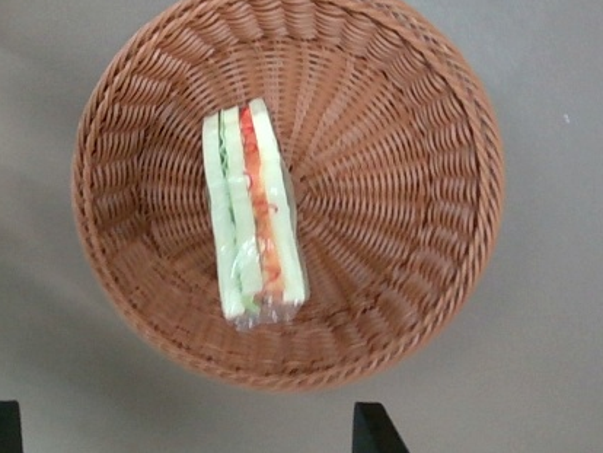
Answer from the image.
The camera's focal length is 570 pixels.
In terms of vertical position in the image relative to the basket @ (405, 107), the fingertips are further down.
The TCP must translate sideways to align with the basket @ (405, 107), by 137 millimeters right.
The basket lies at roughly 404 millimeters from the camera.
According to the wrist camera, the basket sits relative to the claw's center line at 98 millimeters up.
